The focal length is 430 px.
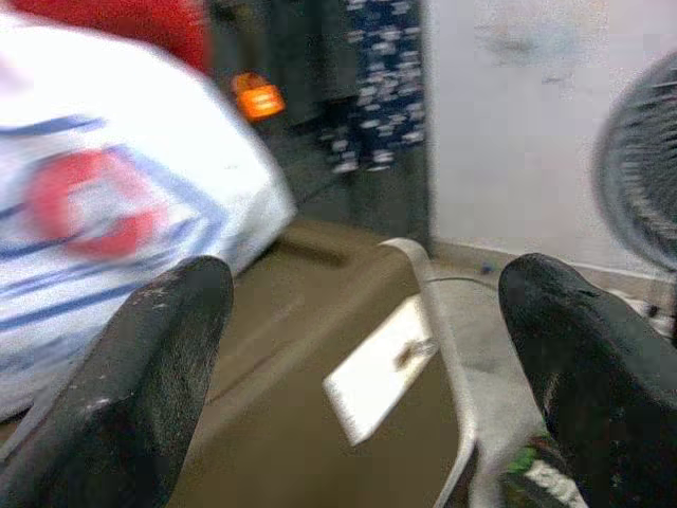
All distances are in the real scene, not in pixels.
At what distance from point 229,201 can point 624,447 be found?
10.80 inches

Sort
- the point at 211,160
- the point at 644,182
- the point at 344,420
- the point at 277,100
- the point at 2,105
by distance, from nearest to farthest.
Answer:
1. the point at 2,105
2. the point at 344,420
3. the point at 211,160
4. the point at 644,182
5. the point at 277,100

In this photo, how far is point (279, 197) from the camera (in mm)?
361

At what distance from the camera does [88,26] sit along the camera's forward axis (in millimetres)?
310

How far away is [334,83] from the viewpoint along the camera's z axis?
80.8 centimetres

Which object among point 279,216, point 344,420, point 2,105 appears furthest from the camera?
point 279,216

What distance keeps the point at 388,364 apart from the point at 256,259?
14.4 centimetres

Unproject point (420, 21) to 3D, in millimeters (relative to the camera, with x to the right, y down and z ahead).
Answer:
(229, -666, 1211)

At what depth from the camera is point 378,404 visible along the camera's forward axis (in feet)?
0.889

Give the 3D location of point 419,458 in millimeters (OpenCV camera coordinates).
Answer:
(57, 148, 308)

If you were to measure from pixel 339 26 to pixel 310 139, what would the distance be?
224 millimetres

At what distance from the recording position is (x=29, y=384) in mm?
222

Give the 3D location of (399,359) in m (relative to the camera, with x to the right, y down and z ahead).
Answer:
(0.040, 0.071, 0.289)

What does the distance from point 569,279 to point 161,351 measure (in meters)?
0.074

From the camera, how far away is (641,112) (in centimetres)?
44.7

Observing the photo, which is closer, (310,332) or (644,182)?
(310,332)

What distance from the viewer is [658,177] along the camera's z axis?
459 millimetres

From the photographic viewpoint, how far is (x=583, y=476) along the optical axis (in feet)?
0.233

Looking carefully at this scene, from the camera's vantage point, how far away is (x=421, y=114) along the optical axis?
1094 millimetres

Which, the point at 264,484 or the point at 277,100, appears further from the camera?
the point at 277,100

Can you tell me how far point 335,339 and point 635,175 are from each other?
417 millimetres

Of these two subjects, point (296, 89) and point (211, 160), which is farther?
point (296, 89)

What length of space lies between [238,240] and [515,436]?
83.1 cm
